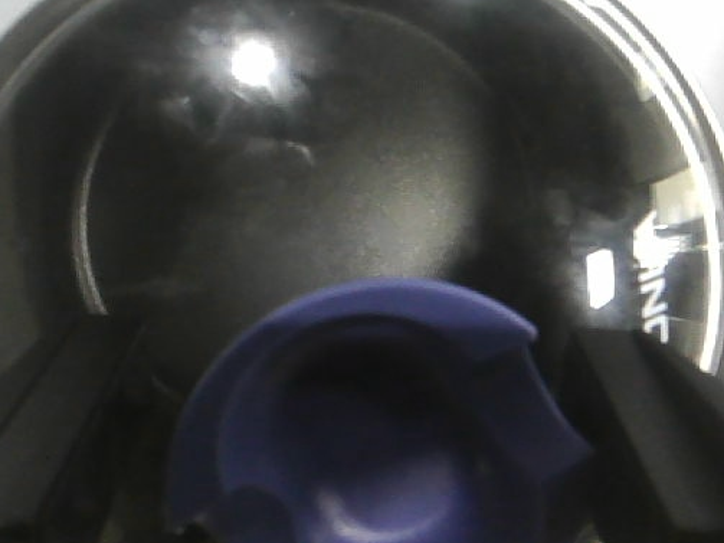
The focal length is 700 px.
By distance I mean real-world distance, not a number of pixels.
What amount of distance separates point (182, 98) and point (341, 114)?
0.05 m

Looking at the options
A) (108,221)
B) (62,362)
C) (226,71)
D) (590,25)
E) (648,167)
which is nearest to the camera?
(62,362)

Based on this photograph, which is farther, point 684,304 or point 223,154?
point 223,154

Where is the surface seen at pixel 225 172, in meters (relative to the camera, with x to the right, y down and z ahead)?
(-0.042, -0.030, 0.214)

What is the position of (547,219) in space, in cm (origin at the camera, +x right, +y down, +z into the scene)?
(5.6, -1.6, 21.1)

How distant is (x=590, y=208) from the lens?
0.650ft

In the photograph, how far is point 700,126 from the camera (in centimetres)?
14.8

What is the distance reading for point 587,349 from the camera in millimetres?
101

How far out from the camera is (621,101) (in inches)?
6.48

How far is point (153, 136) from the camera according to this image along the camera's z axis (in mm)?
206

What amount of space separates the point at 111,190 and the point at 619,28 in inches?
5.90

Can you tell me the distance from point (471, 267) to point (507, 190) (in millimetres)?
27

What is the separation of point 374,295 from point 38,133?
0.395ft

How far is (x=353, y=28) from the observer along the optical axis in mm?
200

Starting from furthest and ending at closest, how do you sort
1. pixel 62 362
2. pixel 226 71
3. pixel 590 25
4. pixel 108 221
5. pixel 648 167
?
pixel 108 221
pixel 226 71
pixel 648 167
pixel 590 25
pixel 62 362

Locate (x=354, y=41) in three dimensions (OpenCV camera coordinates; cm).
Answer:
(-0.2, -6.8, 20.3)

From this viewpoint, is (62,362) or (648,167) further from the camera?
(648,167)

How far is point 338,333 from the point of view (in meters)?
0.10

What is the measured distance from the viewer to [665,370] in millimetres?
96

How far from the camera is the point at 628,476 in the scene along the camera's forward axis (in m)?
0.09

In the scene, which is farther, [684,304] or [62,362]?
[684,304]

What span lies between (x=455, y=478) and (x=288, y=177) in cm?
13.7

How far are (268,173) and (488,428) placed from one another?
0.14 metres
